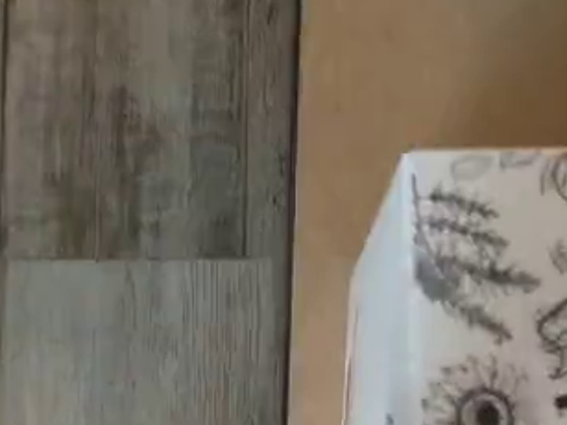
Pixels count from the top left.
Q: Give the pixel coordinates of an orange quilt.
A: I don't see the orange quilt anywhere in the frame.
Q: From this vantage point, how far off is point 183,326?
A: 40 cm.
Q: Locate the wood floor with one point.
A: 26,124
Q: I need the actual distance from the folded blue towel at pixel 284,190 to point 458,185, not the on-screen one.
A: This photo doesn't show any folded blue towel.
